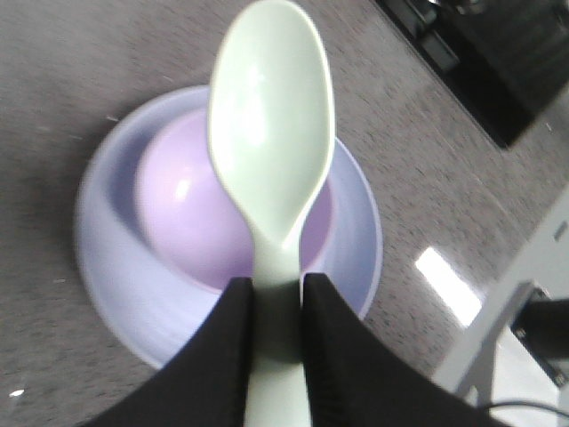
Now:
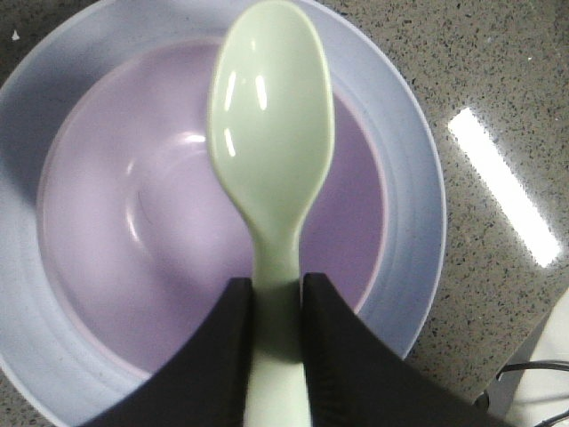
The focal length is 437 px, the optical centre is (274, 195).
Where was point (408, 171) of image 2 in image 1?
[346, 196]
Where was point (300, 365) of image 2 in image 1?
moved
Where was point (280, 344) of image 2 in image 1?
moved
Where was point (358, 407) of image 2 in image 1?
on the gripper
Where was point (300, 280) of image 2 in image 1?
on the gripper
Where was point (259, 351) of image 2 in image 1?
moved
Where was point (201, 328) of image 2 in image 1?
on the gripper
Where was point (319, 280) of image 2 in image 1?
on the gripper
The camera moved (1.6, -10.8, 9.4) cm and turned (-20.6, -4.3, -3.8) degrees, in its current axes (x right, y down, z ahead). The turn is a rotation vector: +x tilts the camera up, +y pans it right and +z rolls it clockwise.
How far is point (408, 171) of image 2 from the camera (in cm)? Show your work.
Match in image 1: (346, 196)
Lens distortion: small
With the camera's turn undone = (346, 196) rotated by (20.6, 4.3, 3.8) degrees = (392, 37)
Shift in y = 37 - 171 = -134 px
Pixels from centre = 37 - 195 = -158 px
Depth = (focal length * move down - pixels from centre * move ahead) / shift = (437 * (-10.8) - (-158) * 9.4) / (-134) = (-4719.6 - (-1485.2)) / (-134) = -3234.4 / (-134) = 24.1 cm
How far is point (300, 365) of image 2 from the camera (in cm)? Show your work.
Match in image 1: it moved, so can't triangulate
Depth by eye ~ 10.8 cm
